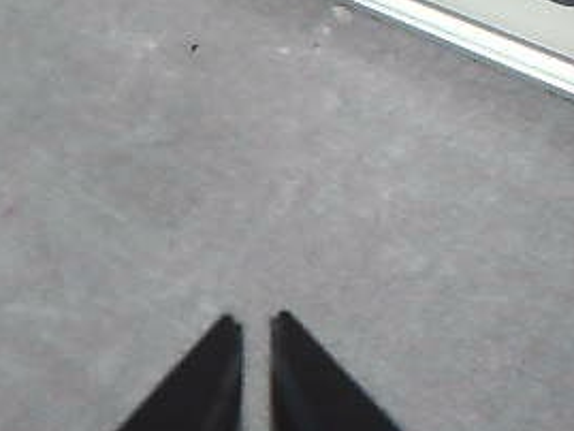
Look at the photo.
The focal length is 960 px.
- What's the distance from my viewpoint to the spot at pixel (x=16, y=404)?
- 38.9 centimeters
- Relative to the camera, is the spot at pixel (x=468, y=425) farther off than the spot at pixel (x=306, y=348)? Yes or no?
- Yes
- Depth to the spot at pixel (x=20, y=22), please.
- 46.3 centimeters
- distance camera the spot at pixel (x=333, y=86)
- 41.5 centimeters
